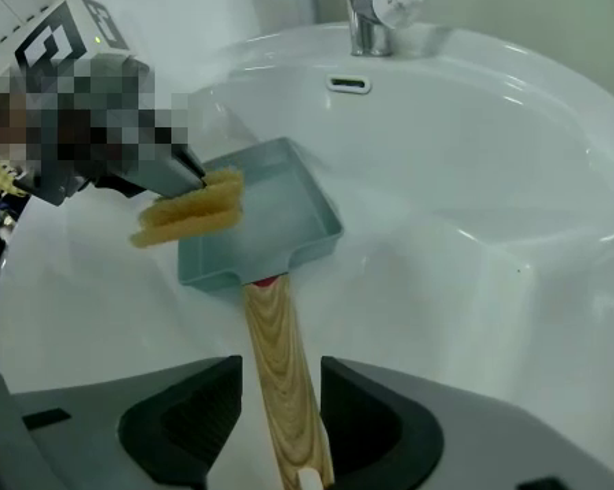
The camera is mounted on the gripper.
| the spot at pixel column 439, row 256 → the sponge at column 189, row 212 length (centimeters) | 22.9 |
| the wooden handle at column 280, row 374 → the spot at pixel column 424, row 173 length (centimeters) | 22.0 |
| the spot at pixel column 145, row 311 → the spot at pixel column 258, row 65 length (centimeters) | 36.8 |
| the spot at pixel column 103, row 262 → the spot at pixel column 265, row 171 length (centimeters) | 29.4 |
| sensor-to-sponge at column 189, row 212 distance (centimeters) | 14.9 |
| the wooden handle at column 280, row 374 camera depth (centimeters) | 10.6 |
